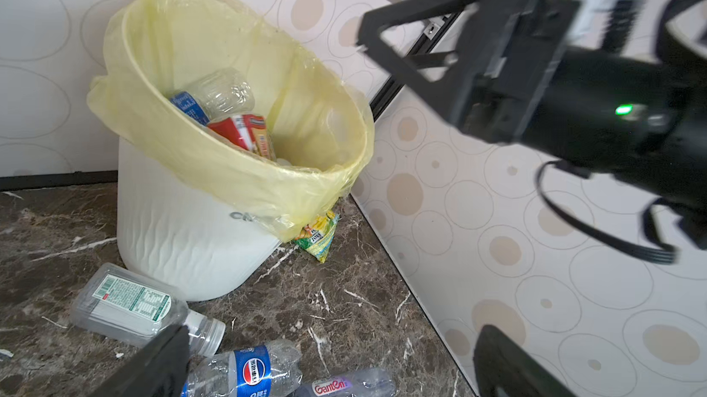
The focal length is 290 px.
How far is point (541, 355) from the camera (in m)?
0.570
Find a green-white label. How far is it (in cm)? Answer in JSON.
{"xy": [123, 293], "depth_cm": 32.3}
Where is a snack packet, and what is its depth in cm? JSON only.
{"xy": [313, 240], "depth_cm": 56.8}
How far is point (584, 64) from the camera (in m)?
0.141
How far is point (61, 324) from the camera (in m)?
0.325
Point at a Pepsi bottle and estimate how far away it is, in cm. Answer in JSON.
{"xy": [251, 375], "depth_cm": 34.6}
